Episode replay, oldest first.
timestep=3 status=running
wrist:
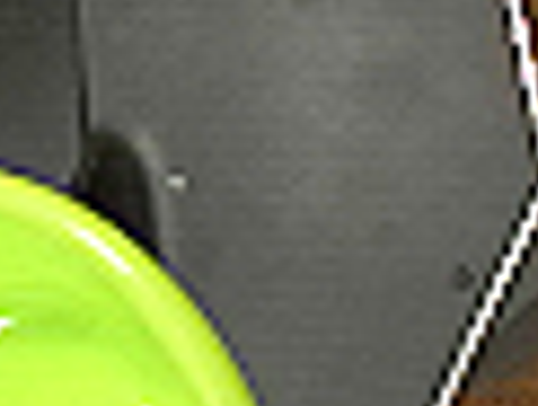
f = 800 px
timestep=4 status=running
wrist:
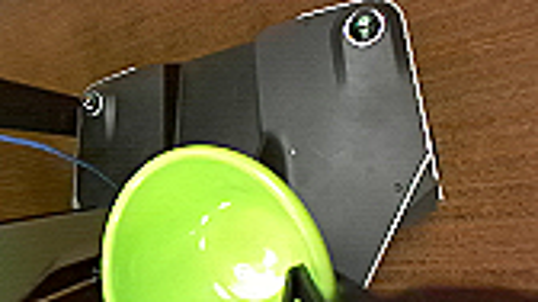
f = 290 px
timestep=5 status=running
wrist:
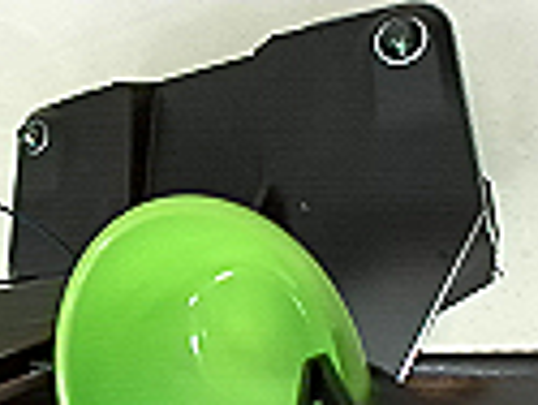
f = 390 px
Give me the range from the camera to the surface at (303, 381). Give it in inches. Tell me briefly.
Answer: It's 4.9 in away.
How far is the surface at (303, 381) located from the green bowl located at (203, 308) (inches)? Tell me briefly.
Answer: roughly 2.4 in
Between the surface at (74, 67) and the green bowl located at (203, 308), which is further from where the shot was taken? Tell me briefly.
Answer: Looks like the surface at (74, 67).
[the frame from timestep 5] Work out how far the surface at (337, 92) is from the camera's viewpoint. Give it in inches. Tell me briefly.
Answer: Looks like 17.2 in.
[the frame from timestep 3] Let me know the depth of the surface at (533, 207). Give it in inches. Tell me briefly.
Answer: 15.8 in from the camera.
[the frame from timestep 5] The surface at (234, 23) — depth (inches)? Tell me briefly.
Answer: The depth is 32.1 in.
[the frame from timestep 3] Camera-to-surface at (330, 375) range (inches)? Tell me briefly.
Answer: 15.8 in or so.
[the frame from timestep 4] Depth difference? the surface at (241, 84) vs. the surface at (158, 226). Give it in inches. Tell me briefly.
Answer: It's 14.8 in deeper.
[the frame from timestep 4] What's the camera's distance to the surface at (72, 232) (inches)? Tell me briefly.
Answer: Estimated at 7.0 in.
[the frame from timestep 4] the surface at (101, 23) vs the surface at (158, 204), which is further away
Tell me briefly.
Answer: Looks like the surface at (101, 23).
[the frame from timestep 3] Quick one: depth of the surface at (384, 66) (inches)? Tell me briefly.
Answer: Depth: 16.6 in.
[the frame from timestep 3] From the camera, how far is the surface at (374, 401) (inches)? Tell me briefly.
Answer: I'd estimate 15.5 in.
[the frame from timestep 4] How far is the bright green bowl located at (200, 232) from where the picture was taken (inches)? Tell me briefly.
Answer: 6.6 in.
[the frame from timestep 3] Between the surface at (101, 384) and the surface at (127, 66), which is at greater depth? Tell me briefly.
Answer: The surface at (127, 66), it's more distant.
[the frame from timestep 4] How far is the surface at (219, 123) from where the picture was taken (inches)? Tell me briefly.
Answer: About 20.9 in.
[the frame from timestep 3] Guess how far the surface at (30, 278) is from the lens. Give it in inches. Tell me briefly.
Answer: Roughly 5.7 in from the viewpoint.
